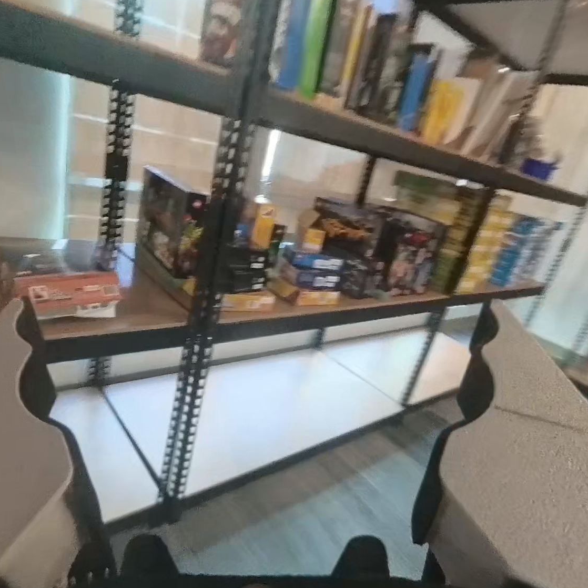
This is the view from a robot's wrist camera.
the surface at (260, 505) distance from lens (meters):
1.35
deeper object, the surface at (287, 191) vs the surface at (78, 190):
surface at (287, 191)
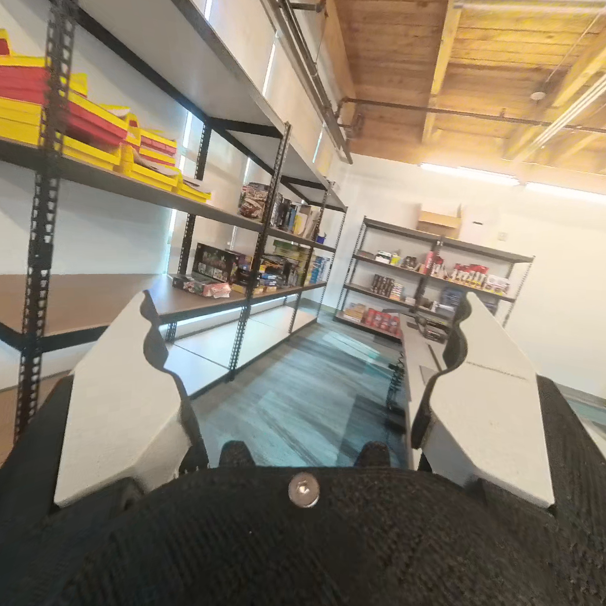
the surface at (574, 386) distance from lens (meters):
4.21
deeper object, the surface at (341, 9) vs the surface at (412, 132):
surface at (412, 132)
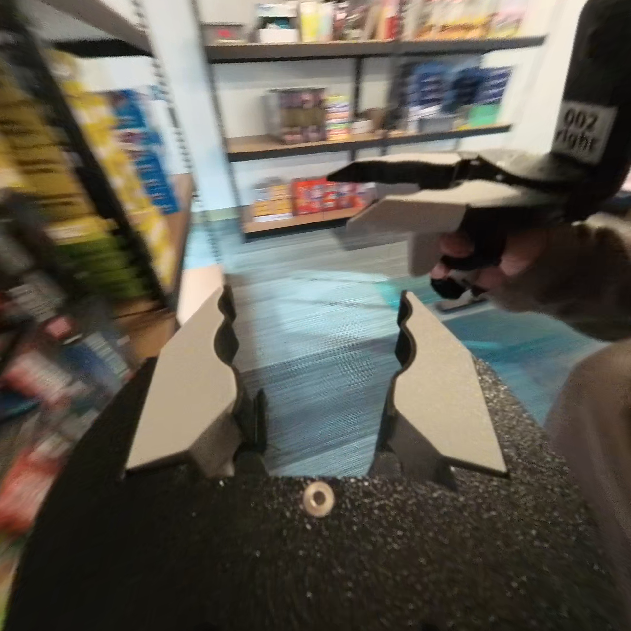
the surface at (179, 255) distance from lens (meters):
0.78
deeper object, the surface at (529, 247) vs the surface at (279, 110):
surface at (279, 110)
